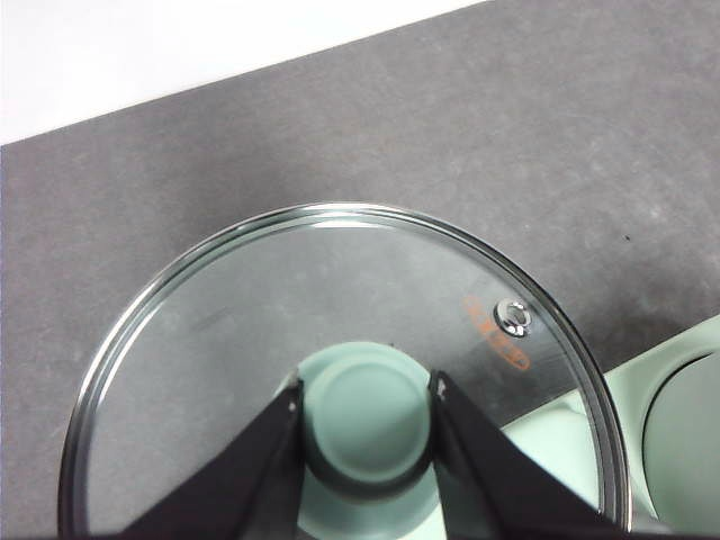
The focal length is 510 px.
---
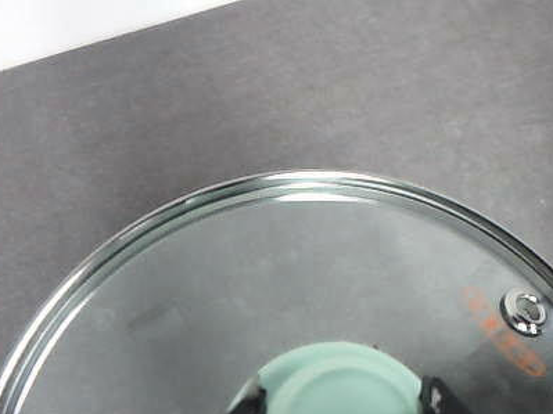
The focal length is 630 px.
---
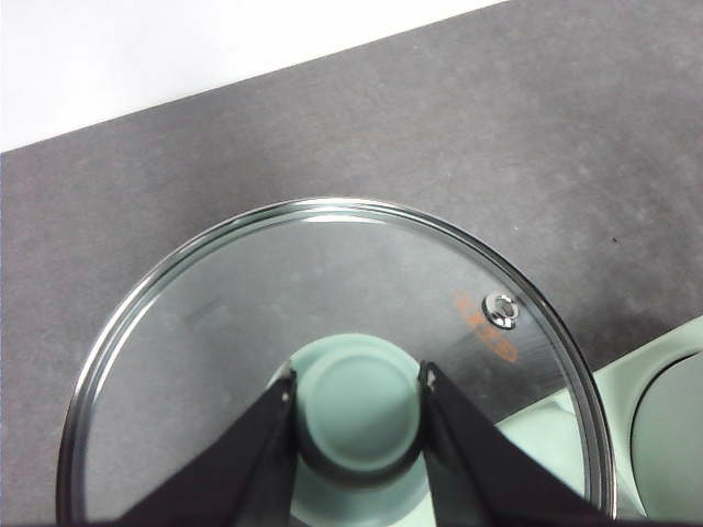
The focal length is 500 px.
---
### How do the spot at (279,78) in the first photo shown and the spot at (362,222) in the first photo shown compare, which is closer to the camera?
the spot at (362,222) in the first photo shown

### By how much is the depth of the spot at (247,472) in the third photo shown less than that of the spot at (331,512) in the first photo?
0.029 m

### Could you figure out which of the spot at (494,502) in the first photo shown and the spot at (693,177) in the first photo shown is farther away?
the spot at (693,177) in the first photo shown

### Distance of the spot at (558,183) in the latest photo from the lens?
about 0.454 m

